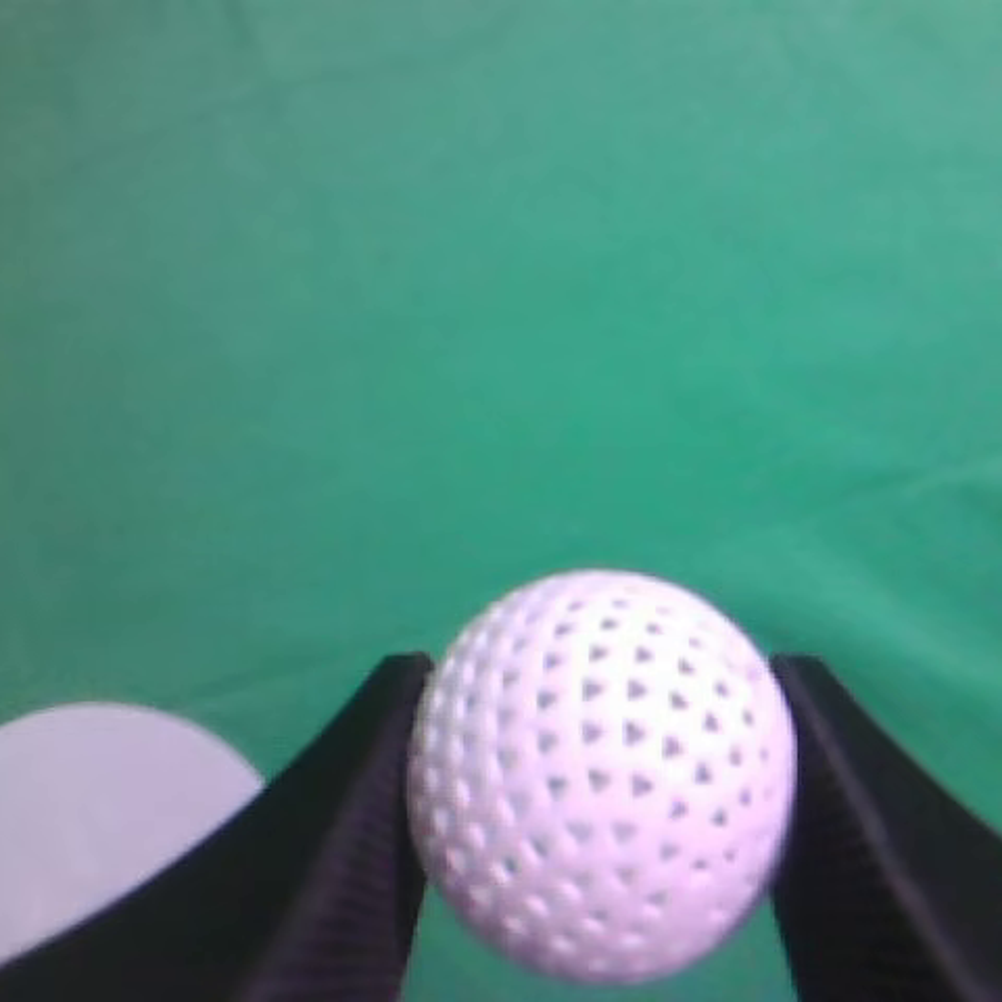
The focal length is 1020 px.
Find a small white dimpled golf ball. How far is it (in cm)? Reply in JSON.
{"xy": [604, 756], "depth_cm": 9.0}
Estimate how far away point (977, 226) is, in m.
0.28
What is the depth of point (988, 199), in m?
0.28
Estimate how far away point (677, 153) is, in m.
0.29
